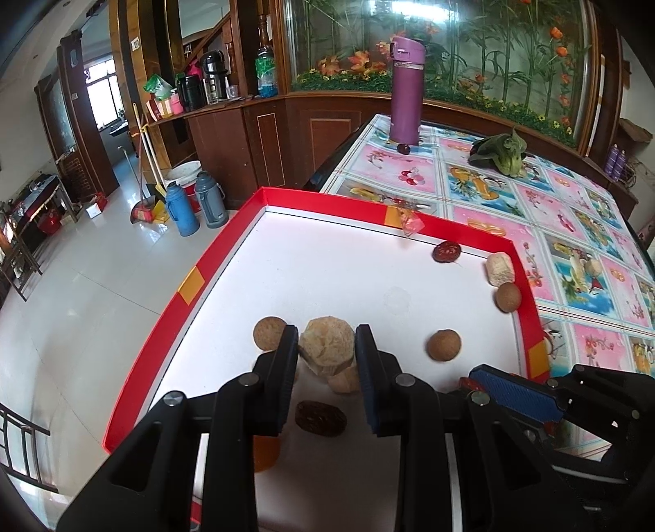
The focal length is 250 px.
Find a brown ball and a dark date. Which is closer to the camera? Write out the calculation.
Brown ball: at (268, 334), depth ≈ 14.2 cm
Dark date: at (320, 418), depth ≈ 11.3 cm
Compare the depths: 11.3 < 14.2
Answer: dark date
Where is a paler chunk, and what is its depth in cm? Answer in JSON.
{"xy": [346, 383], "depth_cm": 12.0}
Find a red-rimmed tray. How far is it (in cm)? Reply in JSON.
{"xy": [229, 254], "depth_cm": 20.3}
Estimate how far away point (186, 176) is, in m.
1.376
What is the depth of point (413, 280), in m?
0.195
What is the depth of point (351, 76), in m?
1.000
